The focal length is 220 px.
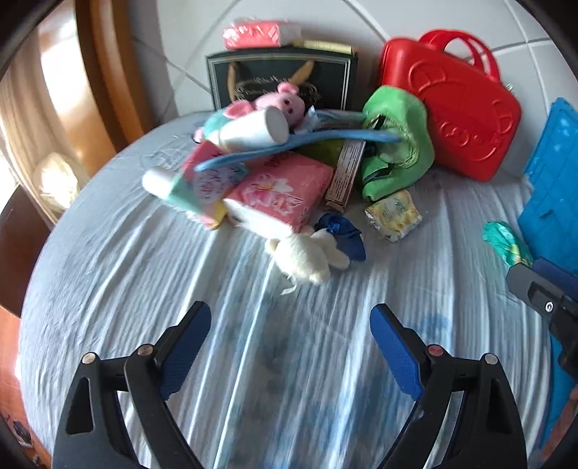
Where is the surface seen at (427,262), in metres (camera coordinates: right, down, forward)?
(0.174, 0.024, 0.239)

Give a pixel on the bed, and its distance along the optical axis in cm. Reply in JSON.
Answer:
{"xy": [181, 289], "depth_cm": 22.5}

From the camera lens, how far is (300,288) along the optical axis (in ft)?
0.743

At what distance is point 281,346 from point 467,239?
1.003 feet

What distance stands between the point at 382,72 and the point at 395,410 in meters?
0.484

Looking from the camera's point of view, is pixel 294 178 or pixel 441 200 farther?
pixel 441 200

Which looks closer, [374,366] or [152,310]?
[374,366]

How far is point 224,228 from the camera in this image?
10.61 inches

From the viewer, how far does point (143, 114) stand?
468 mm

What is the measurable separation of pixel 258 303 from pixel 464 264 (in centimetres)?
27.4

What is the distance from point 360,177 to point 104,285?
38.2cm

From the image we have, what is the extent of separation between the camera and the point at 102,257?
24.8cm

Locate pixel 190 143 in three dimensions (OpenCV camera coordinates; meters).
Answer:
(-0.211, -0.217, 0.408)

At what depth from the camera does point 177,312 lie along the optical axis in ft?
0.686

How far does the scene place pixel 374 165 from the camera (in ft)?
0.892

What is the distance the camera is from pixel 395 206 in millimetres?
267

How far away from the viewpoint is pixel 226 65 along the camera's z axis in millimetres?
298

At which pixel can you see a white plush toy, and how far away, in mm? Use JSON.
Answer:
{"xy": [307, 253], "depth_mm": 194}

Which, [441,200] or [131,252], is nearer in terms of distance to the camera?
[131,252]
